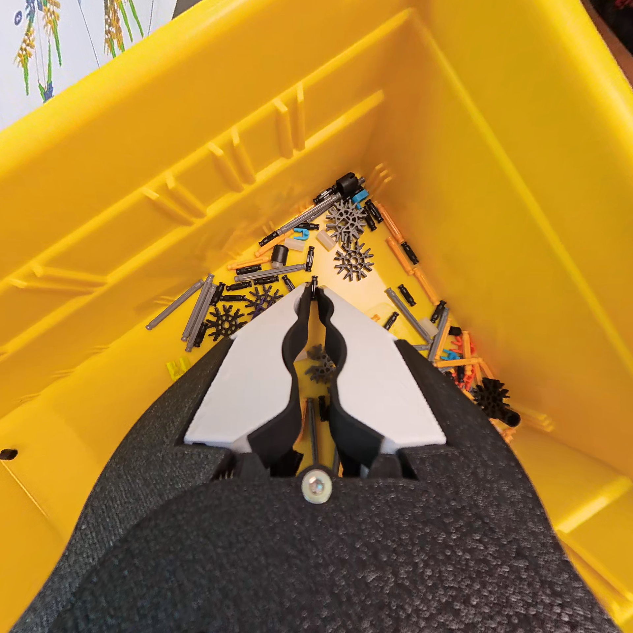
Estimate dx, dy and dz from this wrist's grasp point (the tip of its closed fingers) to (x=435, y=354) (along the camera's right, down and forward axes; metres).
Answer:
(0.068, 0.037, 0.000)

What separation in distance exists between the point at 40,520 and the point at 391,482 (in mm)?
211

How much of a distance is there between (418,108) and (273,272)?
95mm

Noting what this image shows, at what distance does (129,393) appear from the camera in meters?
0.151

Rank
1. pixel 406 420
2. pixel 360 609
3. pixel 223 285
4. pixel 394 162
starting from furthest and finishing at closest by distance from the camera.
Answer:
1. pixel 223 285
2. pixel 394 162
3. pixel 406 420
4. pixel 360 609

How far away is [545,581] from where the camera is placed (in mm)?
41

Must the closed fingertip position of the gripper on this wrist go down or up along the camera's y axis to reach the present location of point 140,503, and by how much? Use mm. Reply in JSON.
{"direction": "down", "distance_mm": 51}

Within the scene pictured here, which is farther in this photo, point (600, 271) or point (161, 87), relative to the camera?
point (600, 271)

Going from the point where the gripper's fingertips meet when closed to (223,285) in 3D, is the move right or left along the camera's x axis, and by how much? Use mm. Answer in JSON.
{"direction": "left", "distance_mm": 53}

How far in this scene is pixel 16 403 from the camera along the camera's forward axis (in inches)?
5.60

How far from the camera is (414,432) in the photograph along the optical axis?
66 mm

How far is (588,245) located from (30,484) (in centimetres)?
27.6

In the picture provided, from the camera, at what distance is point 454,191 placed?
0.104 metres

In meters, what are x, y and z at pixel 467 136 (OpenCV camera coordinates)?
(0.049, -0.059, 0.087)

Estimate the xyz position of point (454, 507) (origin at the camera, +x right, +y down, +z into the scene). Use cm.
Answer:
(2.5, 3.5, 4.9)

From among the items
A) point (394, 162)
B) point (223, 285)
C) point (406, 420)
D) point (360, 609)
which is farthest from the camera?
point (223, 285)

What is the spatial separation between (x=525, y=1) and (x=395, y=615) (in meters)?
0.118

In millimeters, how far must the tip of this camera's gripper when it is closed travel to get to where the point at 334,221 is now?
41

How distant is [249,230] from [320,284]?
4.8 centimetres

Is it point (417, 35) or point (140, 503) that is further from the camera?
point (417, 35)

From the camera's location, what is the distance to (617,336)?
84 mm

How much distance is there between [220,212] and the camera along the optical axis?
0.105 m

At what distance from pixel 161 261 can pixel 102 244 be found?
0.084 feet

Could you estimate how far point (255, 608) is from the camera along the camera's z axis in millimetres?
38

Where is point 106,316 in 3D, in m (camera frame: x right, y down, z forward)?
(-0.097, 0.000, 0.123)

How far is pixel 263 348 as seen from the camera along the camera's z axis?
0.302 feet

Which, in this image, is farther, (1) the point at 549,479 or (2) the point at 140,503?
(1) the point at 549,479
